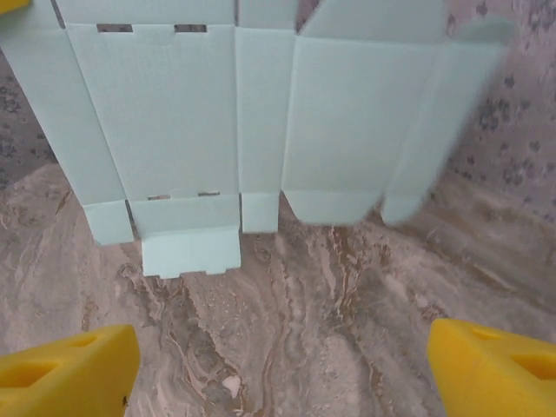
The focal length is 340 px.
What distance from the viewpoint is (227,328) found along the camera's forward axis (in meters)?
0.40

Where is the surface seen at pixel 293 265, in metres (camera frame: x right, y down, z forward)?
(0.018, 0.073, 0.442)

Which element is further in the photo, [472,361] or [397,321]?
[397,321]

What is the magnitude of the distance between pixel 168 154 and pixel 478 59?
0.24 meters

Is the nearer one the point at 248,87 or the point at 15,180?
the point at 248,87

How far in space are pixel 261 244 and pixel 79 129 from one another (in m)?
0.27

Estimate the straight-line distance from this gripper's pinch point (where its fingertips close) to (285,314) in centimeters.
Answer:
32.6

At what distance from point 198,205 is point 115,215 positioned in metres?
0.07

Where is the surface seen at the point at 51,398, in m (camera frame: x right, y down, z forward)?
(-0.042, 0.035, 0.062)

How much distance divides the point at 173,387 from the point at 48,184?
1.396 ft

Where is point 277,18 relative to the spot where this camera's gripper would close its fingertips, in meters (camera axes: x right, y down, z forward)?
(-0.002, -0.156, 0.120)

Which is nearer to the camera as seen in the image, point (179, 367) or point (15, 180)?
point (179, 367)

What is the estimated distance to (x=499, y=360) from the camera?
6.7 centimetres

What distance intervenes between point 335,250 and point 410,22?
291 mm

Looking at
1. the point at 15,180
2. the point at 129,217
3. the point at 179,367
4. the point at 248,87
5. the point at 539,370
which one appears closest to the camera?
the point at 539,370

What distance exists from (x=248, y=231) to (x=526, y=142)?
35.8cm

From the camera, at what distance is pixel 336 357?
372 mm

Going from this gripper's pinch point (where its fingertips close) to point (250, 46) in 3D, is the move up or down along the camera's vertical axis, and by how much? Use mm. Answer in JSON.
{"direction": "up", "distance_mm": 143}

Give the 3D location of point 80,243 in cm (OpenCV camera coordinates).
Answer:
(-29.6, 5.2, 50.1)

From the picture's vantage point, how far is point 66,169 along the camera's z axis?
263mm

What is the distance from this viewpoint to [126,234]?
0.32 meters

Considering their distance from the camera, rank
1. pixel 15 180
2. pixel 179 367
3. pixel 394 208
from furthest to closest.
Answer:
pixel 15 180, pixel 179 367, pixel 394 208

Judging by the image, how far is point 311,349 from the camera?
38.0cm

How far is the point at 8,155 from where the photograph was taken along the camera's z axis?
621mm

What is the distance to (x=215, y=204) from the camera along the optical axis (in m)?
0.33

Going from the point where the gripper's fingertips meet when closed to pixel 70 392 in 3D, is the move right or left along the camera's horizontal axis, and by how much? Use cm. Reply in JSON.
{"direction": "left", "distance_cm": 4.2}

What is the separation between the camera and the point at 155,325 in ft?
1.36
